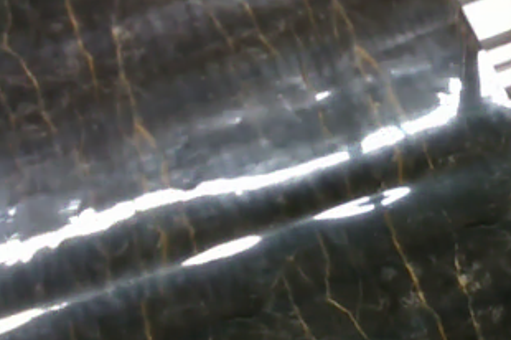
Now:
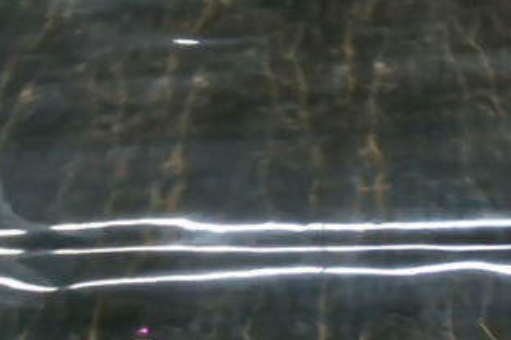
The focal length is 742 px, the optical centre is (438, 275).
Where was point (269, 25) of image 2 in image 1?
out of view
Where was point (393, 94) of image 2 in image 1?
[144, 61]
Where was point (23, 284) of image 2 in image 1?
out of view
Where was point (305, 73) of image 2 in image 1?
[32, 63]
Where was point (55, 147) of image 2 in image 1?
out of view
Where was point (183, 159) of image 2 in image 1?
out of view
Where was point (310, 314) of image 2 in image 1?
out of view
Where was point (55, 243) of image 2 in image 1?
out of view
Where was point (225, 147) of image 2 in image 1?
out of view
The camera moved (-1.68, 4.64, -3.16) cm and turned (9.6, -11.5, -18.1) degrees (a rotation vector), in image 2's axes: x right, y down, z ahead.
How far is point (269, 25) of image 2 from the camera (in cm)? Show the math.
In image 1: out of view, so can't triangulate
Estimated depth ≈ 63.0 cm
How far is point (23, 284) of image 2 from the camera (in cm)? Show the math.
In image 1: out of view, so can't triangulate
Estimated depth ≈ 50.1 cm
